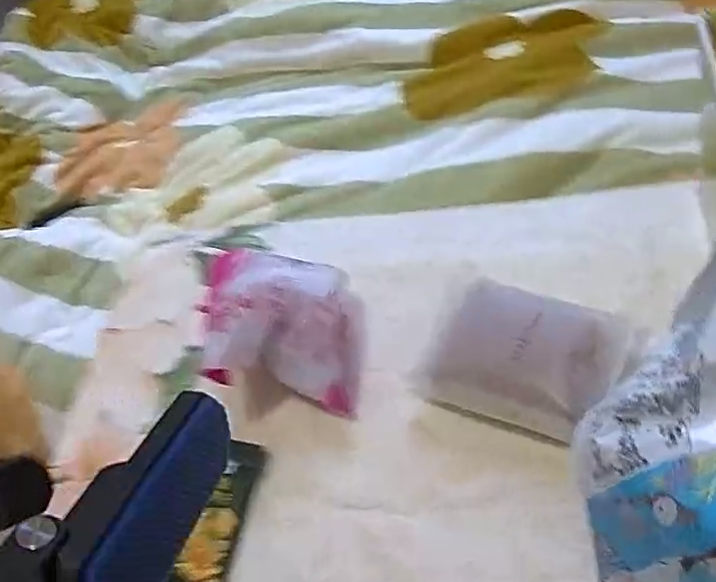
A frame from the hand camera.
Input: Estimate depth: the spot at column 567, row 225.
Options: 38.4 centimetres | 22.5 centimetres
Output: 38.4 centimetres
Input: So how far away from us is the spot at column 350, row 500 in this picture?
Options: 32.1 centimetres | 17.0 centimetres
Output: 32.1 centimetres
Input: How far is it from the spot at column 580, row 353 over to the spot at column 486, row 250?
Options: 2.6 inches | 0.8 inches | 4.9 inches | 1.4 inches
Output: 4.9 inches
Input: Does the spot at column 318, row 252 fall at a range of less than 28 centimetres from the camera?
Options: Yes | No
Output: No
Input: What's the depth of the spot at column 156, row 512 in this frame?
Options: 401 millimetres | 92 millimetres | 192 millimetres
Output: 92 millimetres
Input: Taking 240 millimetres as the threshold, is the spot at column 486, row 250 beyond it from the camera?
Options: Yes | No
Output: Yes
